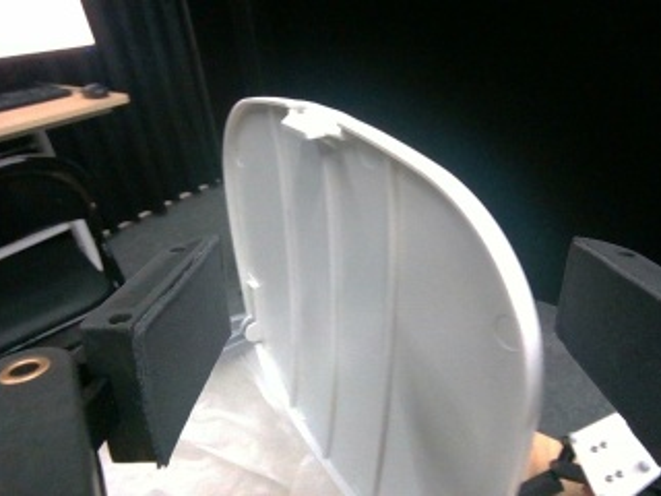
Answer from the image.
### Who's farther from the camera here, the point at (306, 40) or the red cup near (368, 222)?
Not in this picture.

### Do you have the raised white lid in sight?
Yes.

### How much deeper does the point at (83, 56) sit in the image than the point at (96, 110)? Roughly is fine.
48 centimeters.

